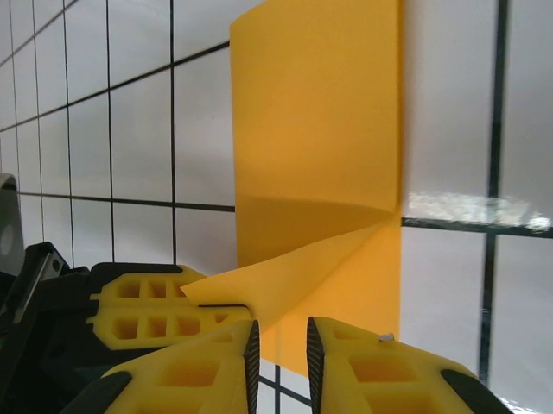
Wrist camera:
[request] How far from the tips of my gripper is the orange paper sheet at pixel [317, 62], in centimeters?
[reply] 13 centimeters.
